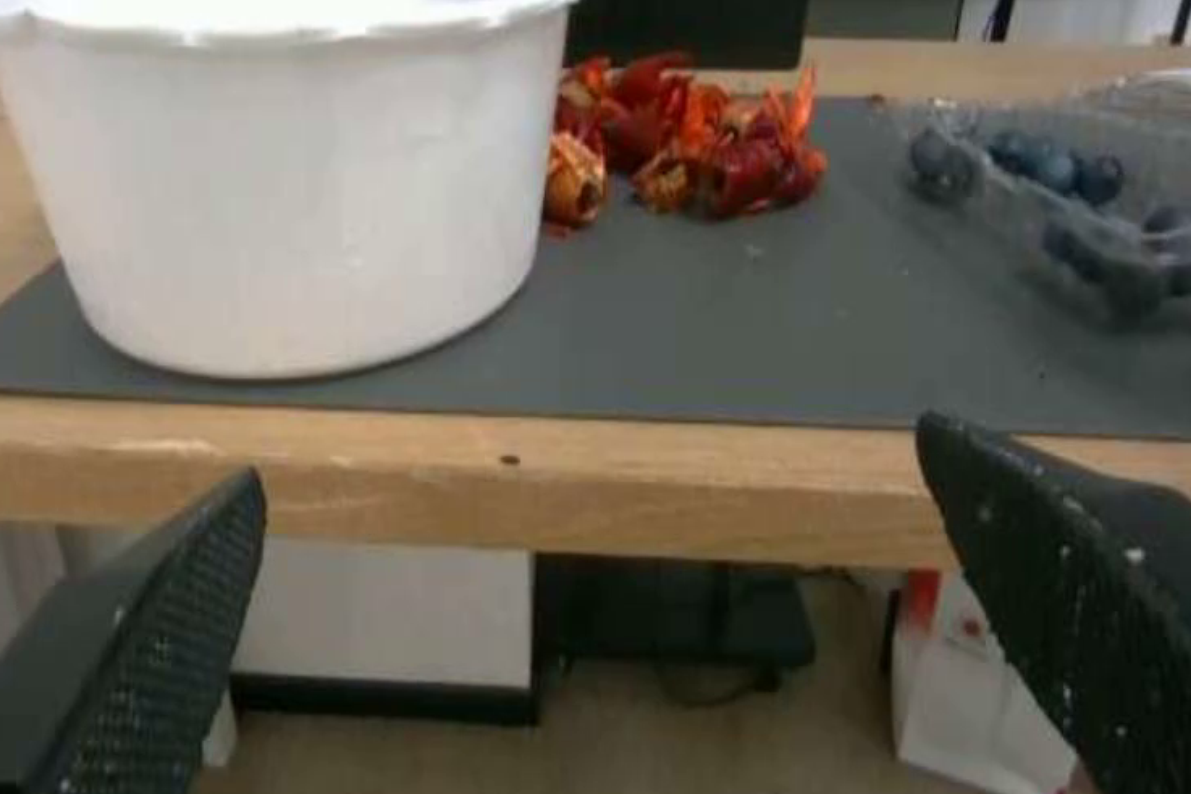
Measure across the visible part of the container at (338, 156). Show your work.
Physical size: about 17.2 cm
Edge pixels: (29, 171), (546, 147)
Size in pixels = sqrt((546 - 29)^2 + (171 - 147)^2) = 518 px
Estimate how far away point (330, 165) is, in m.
0.229
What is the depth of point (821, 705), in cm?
119.8
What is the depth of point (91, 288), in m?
0.264
